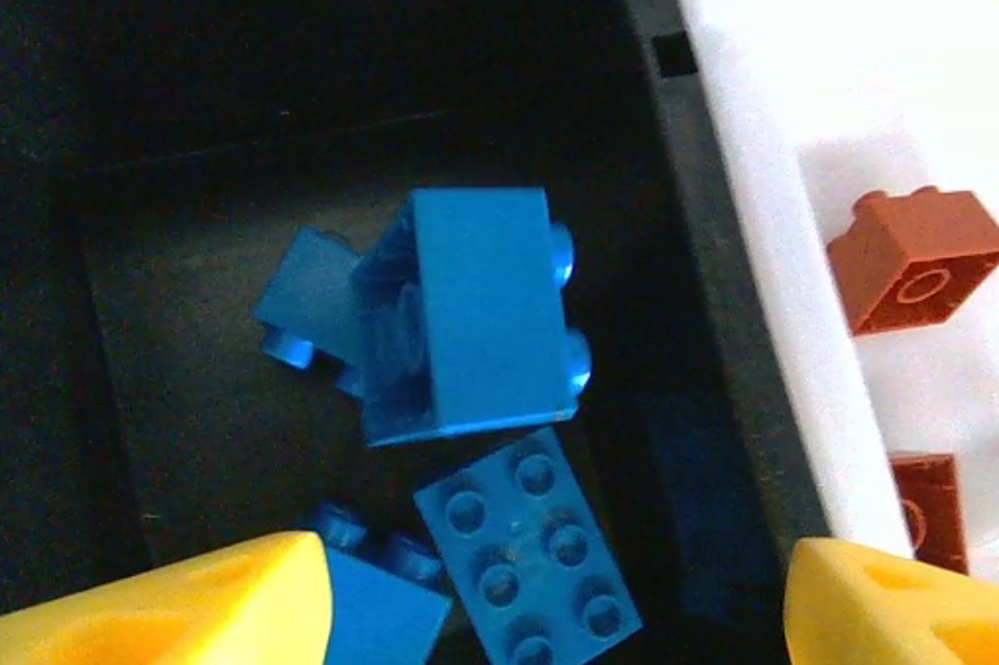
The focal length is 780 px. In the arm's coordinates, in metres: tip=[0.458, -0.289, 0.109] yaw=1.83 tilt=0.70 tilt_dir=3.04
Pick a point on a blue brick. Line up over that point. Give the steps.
Blue brick: pixel (531, 567)
Where the gripper would land: (462, 524)
Gap right in the picture ≈ 0.014 m
Gap up in the picture ≈ -0.009 m
Picture right, in the arm's axes = (cos(yaw), sin(yaw)) = (cos(1.83), sin(1.83)) = (-0.256, 0.967)
Picture up, in the arm's axes = (-sin(yaw), cos(yaw)) = (-0.967, -0.256)
Move = gap right × picture right + gap up × picture up = 0.014 × (-0.256, 0.967) + (-0.009) × (-0.967, -0.256) = (0.005, 0.016) m
Target = tip + move = (0.458, -0.289) + (0.005, 0.016) = (0.463, -0.273) m
Distance to move = √(0.005² + 0.016²) = 0.017 m
Lined up before the move (within 0.02 m)? 0.017 < 0.02, so yes
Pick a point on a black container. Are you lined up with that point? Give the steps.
Black container: pixel (185, 75)
Where the gripper would land: (462, 524)
Gap right in the picture ≈ -0.056 m
Gap up in the picture ≈ 0.078 m
Picture right, in the arm's axes = (cos(yaw), sin(yaw)) = (cos(1.83), sin(1.83)) = (-0.256, 0.967)
Picture up, in the arm's axes = (-sin(yaw), cos(yaw)) = (-0.967, -0.256)
Move = gap right × picture right + gap up × picture up = -0.056 × (-0.256, 0.967) + 0.078 × (-0.967, -0.256) = (-0.061, -0.074) m
Target = tip + move = (0.458, -0.289) + (-0.061, -0.074) = (0.397, -0.363) m
Distance to move = √((-0.061)² + (-0.074)²) = 0.096 m
Lined up (within 0.02 m)? 0.096 ≥ 0.02, so no
